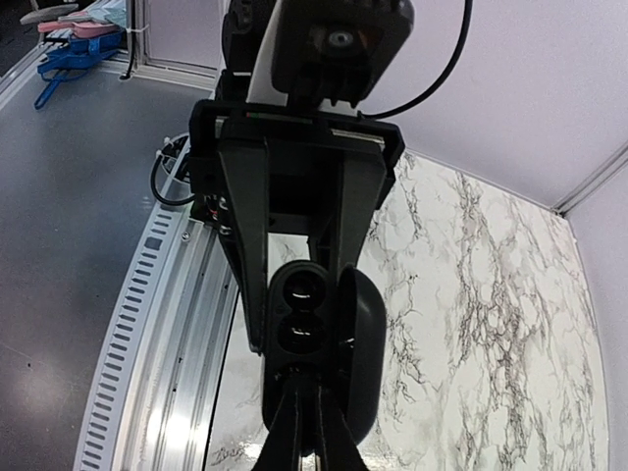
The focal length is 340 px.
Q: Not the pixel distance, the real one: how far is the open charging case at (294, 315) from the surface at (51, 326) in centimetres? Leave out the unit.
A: 32.8
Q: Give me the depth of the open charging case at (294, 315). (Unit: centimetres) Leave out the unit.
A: 11.2
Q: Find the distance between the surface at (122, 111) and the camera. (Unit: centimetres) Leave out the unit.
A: 45.5
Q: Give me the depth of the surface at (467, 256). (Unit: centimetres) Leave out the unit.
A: 48.9
